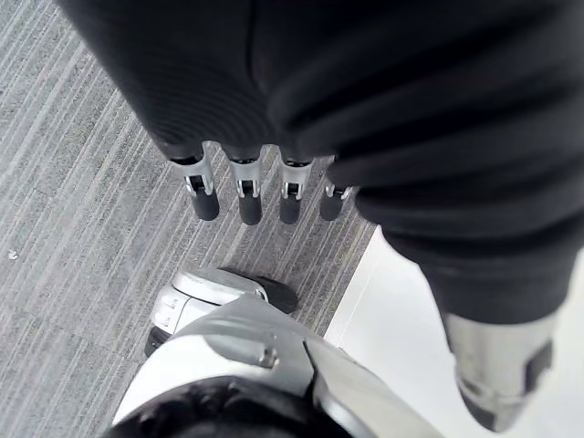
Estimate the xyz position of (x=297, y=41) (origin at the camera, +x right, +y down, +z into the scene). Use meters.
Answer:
(-0.001, -0.034, 0.050)

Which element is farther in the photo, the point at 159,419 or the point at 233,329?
the point at 233,329

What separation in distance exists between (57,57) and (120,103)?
15.0cm

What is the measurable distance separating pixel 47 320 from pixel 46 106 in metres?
0.42

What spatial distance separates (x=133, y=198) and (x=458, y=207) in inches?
24.14

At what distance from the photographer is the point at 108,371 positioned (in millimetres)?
541

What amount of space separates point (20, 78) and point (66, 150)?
16.6 cm

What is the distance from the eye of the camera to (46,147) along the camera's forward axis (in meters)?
0.53

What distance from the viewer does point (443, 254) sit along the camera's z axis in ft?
0.24

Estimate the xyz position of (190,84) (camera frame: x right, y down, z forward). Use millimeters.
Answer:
(-27, -34, 67)

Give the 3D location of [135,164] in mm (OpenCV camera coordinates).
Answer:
(-330, -124, 552)

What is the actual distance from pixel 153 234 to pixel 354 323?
426 mm

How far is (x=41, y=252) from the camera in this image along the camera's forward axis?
529 millimetres

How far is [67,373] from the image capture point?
531mm

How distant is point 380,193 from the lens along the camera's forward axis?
0.07 meters

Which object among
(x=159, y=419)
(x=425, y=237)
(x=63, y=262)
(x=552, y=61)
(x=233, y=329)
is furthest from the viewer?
(x=63, y=262)

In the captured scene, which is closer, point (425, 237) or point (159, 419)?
point (425, 237)

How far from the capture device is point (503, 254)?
0.07 m

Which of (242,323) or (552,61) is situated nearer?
(552,61)

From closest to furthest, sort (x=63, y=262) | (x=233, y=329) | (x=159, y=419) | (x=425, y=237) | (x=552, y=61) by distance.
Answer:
(x=552, y=61), (x=425, y=237), (x=159, y=419), (x=233, y=329), (x=63, y=262)

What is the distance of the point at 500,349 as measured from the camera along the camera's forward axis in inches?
3.39

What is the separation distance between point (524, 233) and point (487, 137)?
0.03 metres

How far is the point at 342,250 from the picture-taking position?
60.4cm
